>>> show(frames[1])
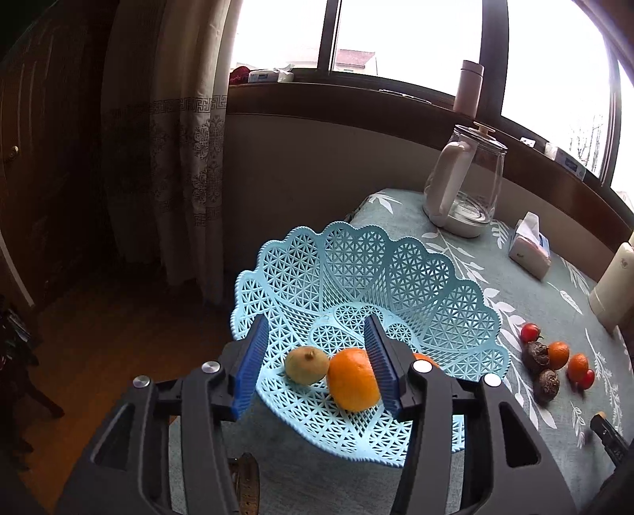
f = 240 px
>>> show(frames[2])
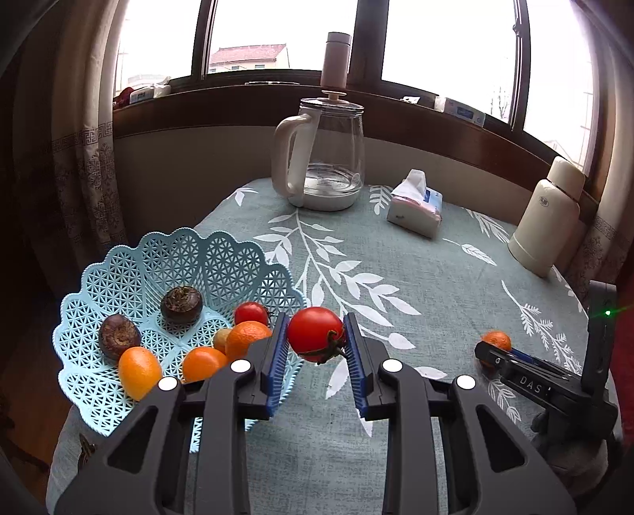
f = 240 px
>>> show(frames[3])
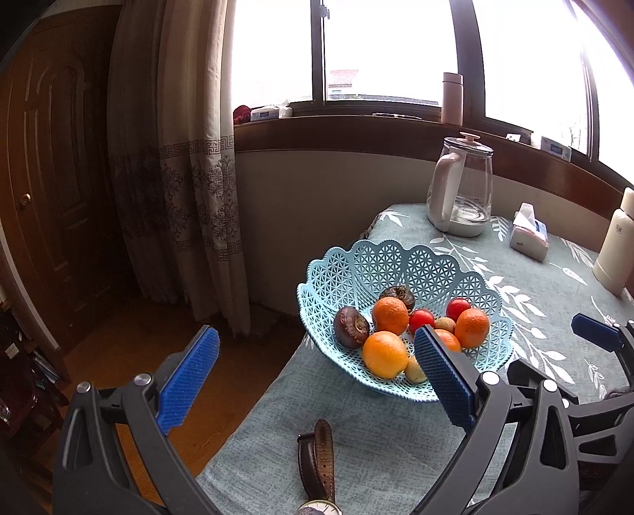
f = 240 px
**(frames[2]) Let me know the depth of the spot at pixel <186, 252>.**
around 23 centimeters

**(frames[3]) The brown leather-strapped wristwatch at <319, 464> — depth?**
around 12 centimeters

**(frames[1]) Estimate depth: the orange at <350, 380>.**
around 13 centimeters

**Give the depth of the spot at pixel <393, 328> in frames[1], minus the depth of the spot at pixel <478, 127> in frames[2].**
-25 centimeters

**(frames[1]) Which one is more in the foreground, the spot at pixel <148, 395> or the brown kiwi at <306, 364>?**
the spot at pixel <148, 395>

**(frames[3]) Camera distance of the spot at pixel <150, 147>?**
around 85 centimeters

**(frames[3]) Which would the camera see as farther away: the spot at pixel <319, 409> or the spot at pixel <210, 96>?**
the spot at pixel <210, 96>

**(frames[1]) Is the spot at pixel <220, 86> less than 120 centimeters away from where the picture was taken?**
yes

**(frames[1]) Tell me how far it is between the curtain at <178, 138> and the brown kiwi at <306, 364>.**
around 92 centimeters

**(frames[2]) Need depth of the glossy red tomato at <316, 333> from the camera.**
around 10 centimeters

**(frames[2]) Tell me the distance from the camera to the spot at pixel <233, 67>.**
around 58 centimeters

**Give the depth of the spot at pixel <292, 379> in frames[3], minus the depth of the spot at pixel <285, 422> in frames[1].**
11 centimeters

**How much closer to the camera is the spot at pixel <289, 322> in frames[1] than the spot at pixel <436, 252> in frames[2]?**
16 centimeters

